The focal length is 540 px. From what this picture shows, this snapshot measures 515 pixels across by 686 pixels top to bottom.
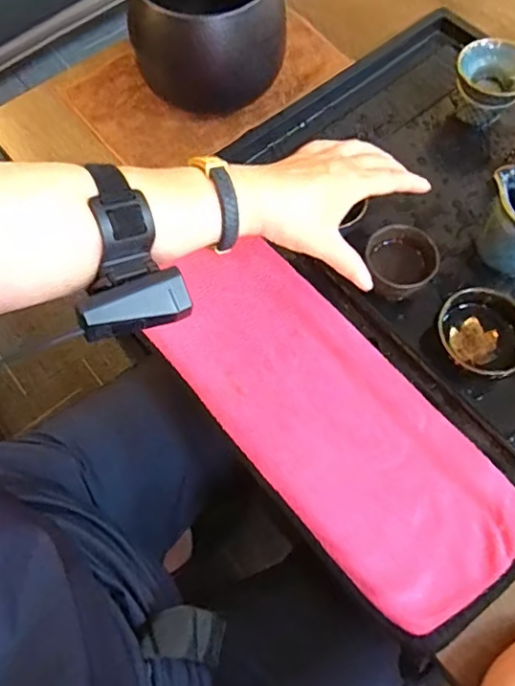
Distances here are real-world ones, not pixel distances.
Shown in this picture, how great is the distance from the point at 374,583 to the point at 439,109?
0.465 metres

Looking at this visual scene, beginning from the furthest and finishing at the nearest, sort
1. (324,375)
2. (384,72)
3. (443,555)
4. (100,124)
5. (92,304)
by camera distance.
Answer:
(384,72)
(100,124)
(324,375)
(443,555)
(92,304)

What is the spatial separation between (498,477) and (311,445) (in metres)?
0.140

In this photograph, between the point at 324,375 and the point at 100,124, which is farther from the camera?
the point at 100,124

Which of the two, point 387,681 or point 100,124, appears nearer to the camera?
point 387,681

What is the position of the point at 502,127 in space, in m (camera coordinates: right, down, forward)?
(0.251, -0.222, 0.556)

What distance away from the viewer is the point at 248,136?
54.6 centimetres

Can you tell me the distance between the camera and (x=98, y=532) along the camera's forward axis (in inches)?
15.33

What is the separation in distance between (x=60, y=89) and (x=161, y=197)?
0.318 meters

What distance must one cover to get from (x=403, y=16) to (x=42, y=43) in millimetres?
814

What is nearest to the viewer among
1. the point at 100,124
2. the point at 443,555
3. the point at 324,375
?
the point at 443,555

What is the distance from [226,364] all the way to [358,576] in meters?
0.187

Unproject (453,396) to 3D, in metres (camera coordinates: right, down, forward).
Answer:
(0.167, 0.045, 0.467)

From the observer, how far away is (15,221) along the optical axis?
0.290 meters

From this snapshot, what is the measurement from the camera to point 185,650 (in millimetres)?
339

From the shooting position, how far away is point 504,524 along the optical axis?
0.399 m

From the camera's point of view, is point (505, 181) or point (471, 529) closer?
point (471, 529)

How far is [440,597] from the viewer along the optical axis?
0.383 metres

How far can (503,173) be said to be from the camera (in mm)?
443

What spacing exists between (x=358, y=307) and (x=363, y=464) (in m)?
0.153

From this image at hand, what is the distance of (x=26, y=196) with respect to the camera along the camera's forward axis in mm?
297

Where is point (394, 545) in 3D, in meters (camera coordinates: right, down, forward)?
(0.099, 0.146, 0.396)

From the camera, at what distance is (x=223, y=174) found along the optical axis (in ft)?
1.204
